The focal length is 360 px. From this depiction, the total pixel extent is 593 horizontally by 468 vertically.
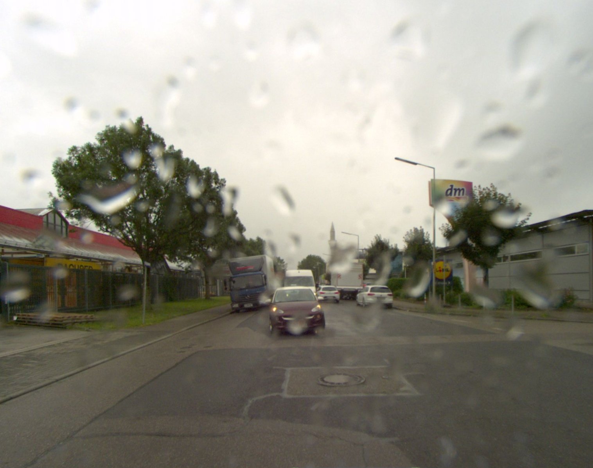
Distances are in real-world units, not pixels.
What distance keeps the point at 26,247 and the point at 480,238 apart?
32.5m

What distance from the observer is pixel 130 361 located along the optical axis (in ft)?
26.2

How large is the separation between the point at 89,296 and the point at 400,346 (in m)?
18.3

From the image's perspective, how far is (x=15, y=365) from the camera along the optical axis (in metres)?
7.55

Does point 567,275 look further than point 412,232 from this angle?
No

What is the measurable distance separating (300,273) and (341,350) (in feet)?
48.1

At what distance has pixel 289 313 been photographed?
10449 mm

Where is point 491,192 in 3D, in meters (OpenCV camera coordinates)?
(11.03, -2.24, 20.82)

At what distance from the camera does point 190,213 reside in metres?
22.0

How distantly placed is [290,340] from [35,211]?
4026 centimetres

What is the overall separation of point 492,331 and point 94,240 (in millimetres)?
48156

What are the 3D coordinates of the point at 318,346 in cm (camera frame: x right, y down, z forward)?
(57, 290, 880)

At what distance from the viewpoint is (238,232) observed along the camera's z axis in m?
35.0

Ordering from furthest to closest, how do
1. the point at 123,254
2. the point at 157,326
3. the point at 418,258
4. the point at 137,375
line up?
the point at 123,254 > the point at 418,258 > the point at 157,326 > the point at 137,375

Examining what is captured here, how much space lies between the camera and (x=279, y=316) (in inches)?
414

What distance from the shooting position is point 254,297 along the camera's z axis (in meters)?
21.8

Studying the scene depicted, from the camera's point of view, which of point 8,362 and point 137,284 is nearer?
point 8,362

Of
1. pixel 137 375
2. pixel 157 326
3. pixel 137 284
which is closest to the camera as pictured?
pixel 137 375

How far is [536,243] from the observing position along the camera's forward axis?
79.7ft

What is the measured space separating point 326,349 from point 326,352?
0.45 meters

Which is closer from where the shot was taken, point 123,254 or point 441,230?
point 441,230

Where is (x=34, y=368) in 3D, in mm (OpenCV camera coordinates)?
(-5730, 2947, 7388)

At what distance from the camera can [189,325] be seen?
601 inches
